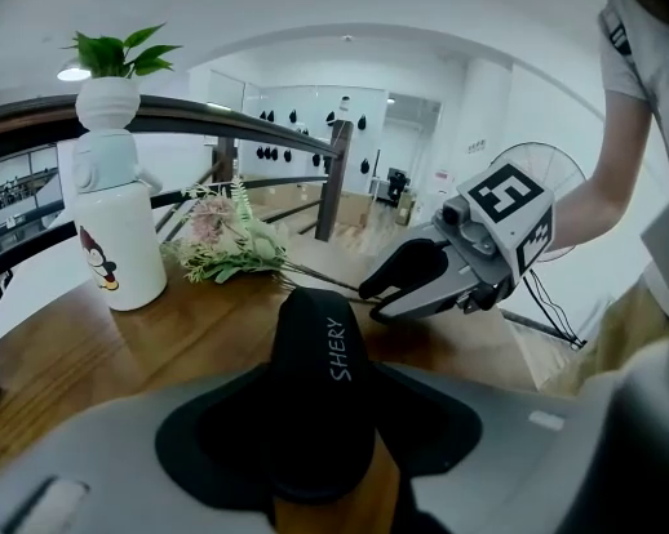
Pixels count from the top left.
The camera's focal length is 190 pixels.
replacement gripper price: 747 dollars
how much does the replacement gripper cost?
747 dollars
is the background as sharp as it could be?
no, the background looks soft and a bit blurry.
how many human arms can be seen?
one
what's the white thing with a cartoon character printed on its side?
a bottle
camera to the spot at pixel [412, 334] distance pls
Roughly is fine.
About 21 centimeters
